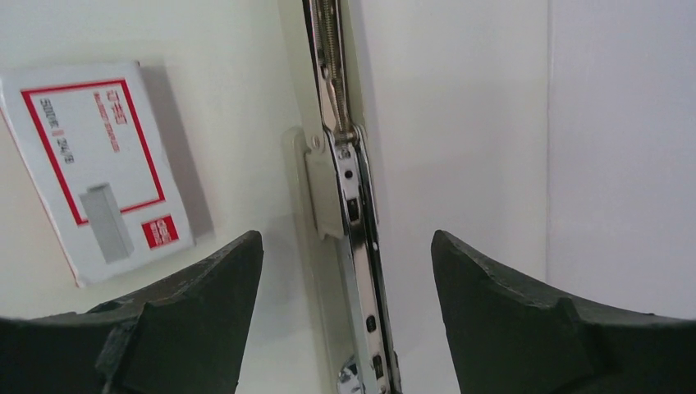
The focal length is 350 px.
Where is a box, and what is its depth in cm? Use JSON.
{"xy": [78, 116], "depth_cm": 11.0}
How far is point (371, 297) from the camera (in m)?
0.160
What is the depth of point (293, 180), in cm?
16.4
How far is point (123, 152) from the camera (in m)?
0.119
